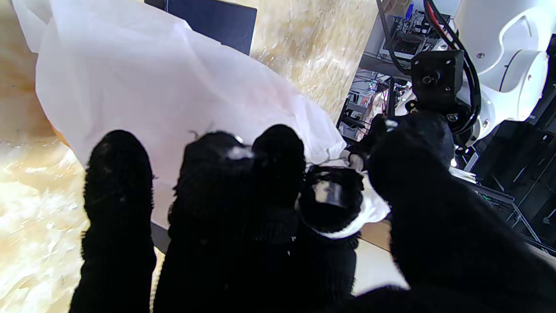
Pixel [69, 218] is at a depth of 0.216 metres.
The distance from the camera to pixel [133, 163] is 0.075 metres.
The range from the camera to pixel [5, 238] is 0.177 metres.
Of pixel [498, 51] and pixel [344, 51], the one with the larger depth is pixel [344, 51].
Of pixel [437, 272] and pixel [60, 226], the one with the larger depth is pixel [60, 226].
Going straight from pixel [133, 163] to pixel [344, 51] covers 0.696 metres.
